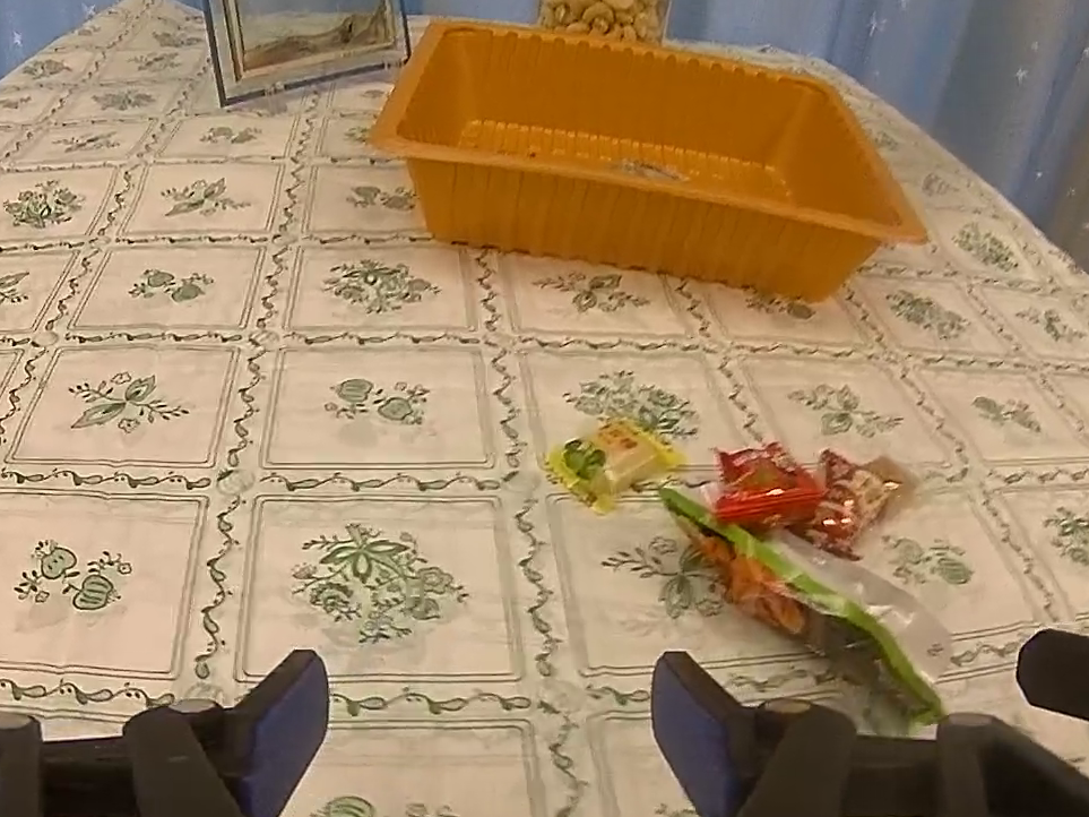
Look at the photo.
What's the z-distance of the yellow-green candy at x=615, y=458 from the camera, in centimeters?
30.1
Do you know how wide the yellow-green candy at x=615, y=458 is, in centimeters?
2.7
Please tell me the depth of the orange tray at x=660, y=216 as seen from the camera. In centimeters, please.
38.5
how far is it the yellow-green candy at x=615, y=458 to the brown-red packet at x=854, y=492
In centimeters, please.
9.0
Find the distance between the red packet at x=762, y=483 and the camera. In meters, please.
0.289
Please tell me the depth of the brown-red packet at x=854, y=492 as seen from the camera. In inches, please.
11.4
